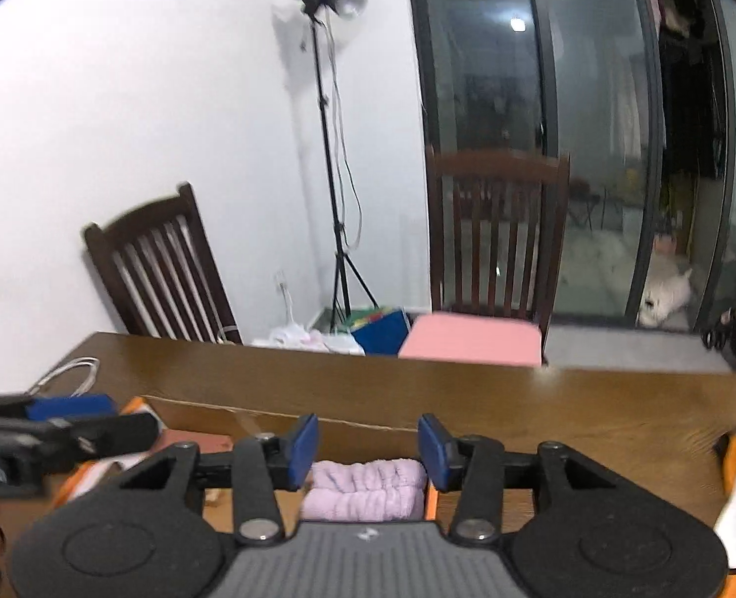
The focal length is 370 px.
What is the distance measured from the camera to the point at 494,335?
95.8cm

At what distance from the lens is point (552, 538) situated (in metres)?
0.047

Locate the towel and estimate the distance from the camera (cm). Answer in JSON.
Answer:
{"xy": [363, 490], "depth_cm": 26.6}

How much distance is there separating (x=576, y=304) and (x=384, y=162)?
1.272 meters

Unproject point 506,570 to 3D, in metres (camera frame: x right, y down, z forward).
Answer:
(0.021, 0.040, 0.041)

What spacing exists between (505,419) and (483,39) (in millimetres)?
1709

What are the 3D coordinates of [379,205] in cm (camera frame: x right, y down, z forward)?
(5.6, -45.1, 172.8)

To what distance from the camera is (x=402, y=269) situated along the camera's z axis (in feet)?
6.122

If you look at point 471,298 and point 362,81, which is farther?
point 362,81

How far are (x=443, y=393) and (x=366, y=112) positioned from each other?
147.8 centimetres

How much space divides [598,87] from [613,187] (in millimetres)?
511

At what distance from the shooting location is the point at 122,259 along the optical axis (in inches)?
27.63

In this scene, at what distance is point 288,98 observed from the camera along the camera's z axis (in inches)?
60.64

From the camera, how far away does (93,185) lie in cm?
65.6

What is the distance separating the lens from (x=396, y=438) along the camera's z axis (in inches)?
11.29

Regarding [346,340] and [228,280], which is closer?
[346,340]

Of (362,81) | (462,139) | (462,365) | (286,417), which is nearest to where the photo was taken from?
(286,417)

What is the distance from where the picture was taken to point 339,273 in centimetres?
174.1
